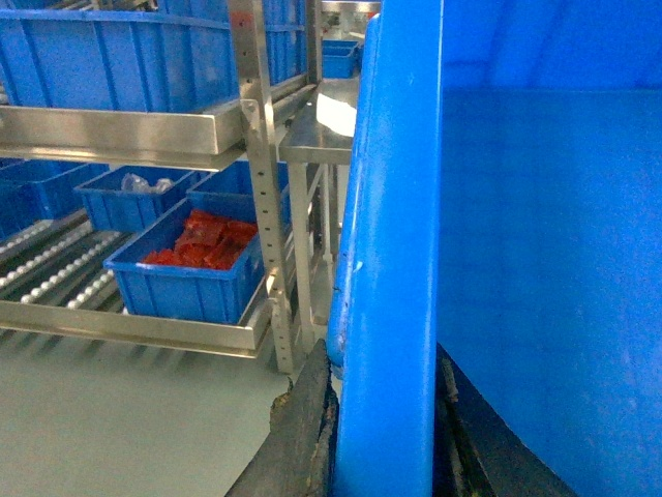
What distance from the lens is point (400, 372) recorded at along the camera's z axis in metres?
0.069

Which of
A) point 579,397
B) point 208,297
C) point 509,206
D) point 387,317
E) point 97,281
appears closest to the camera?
point 387,317

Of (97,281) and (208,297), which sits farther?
(97,281)

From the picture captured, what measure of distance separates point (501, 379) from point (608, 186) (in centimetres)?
13.8

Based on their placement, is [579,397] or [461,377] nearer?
[461,377]

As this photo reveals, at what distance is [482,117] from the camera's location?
0.276 metres

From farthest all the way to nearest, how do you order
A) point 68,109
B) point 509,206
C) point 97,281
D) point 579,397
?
point 97,281 > point 68,109 > point 509,206 > point 579,397

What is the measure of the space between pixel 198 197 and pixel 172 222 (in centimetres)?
13.8

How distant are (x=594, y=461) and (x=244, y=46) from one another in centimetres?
84.3

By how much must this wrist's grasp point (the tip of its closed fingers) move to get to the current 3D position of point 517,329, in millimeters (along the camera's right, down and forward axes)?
(88, 17, 129)

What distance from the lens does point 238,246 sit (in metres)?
1.341

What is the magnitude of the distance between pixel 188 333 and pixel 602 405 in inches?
41.67

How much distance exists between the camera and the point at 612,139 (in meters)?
0.265

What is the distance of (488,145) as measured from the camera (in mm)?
269

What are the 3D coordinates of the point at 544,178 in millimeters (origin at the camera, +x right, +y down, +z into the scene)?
(127, -49, 260)

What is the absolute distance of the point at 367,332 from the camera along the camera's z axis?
7.1 cm

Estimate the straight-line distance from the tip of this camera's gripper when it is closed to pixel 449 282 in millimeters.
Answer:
155

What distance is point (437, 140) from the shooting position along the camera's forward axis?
0.083 metres

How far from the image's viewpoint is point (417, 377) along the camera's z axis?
0.070 m

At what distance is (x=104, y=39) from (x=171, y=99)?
0.133 metres

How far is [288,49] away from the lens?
1.292 m

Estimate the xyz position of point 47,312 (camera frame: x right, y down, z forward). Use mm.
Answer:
(-830, 156, 1178)

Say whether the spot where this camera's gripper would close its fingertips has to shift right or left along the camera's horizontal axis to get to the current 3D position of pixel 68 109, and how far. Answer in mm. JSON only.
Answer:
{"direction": "left", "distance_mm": 519}

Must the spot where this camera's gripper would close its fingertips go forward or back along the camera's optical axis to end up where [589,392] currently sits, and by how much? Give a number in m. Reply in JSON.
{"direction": "forward", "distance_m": 0.113}

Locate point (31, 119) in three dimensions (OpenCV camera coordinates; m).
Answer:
(-0.595, -0.265, 0.803)

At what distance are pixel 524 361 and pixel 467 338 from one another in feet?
0.104

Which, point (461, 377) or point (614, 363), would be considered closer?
point (461, 377)
